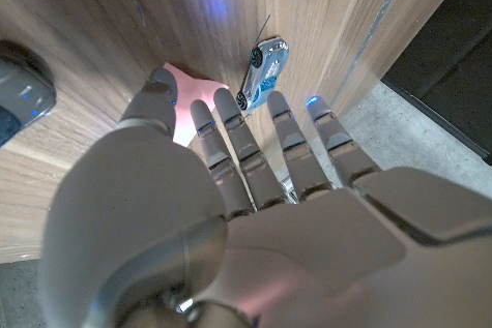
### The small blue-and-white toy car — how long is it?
around 6.6 cm

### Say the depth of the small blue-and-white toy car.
around 19.4 cm

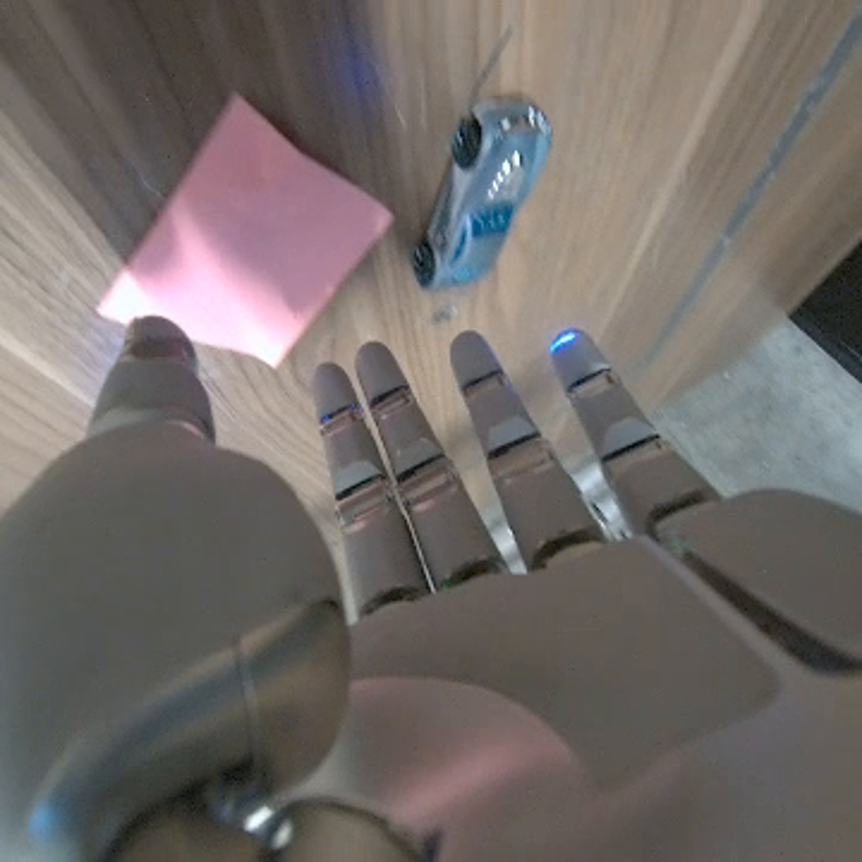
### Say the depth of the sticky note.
around 17.5 cm

